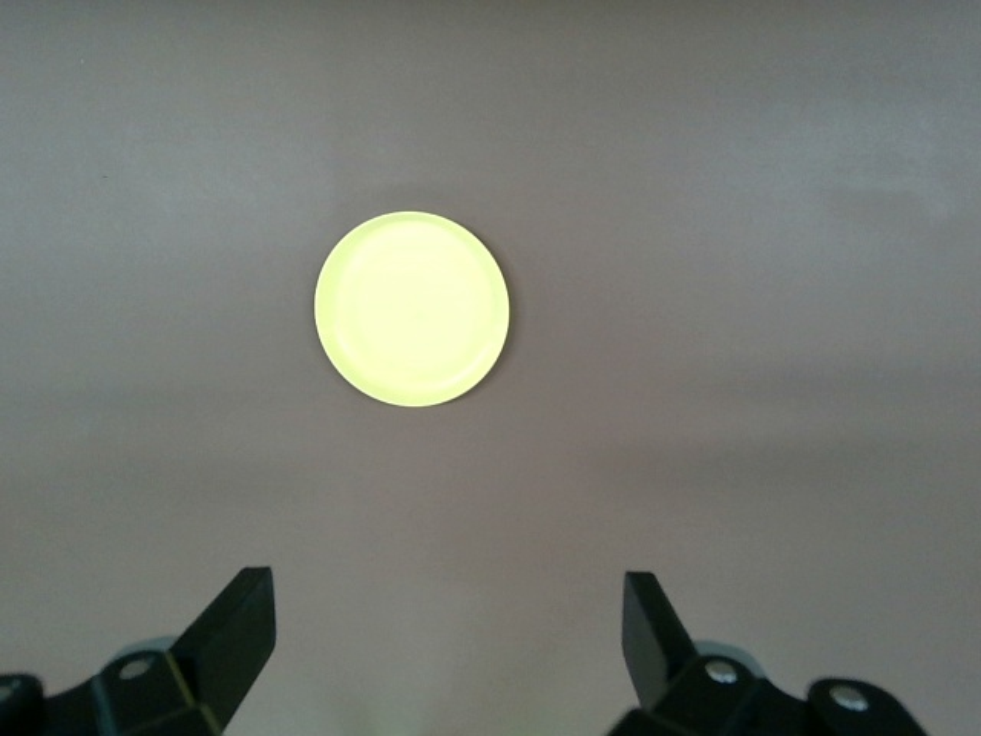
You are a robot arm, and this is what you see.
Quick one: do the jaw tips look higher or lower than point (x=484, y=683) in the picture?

In the picture, the jaw tips appear higher than point (x=484, y=683).

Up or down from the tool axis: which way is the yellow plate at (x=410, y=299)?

Move the gripper up.

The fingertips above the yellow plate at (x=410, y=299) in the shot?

No.

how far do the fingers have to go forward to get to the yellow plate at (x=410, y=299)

Around 42.4 centimeters forward.

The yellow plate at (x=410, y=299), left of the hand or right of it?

I'm going with left.

